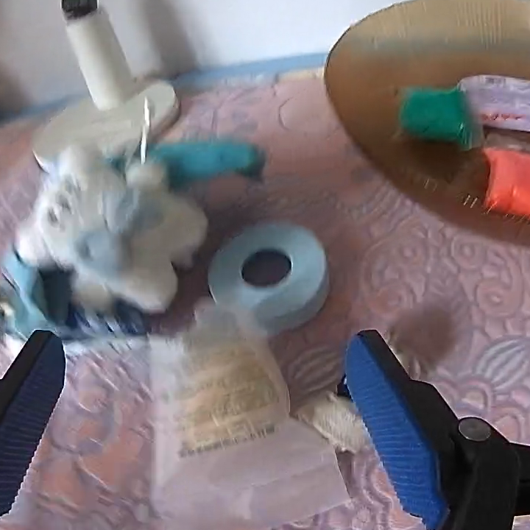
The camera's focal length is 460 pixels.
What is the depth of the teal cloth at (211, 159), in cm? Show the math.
True size ≈ 5.5 cm
Edges: (163, 167), (264, 152)
Size in the image = √((264 − 163)² + (167 − 152)²) = 102 px
Distance from the camera = focal length × true size / size in the image = 460 × 5.5 / 102 = 24.8 cm
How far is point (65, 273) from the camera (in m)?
0.235
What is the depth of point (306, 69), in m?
0.439
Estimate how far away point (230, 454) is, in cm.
17.9
